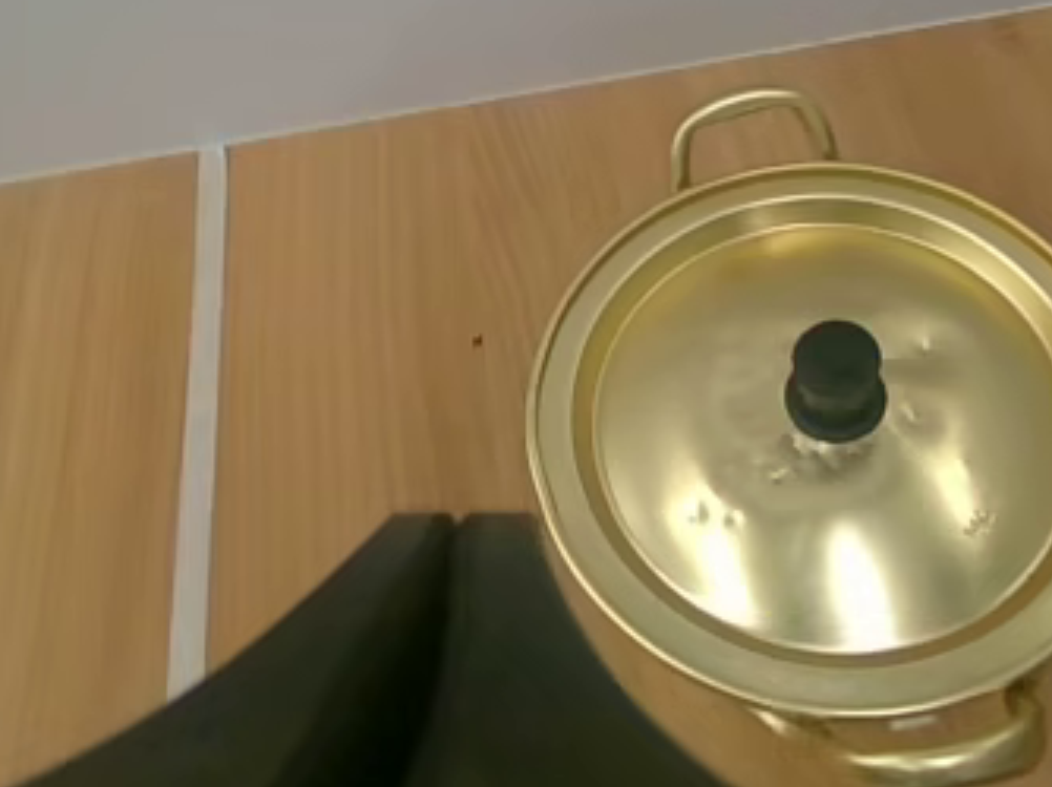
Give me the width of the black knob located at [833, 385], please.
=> ~0.025 m
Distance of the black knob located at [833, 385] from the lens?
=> ~0.318 m
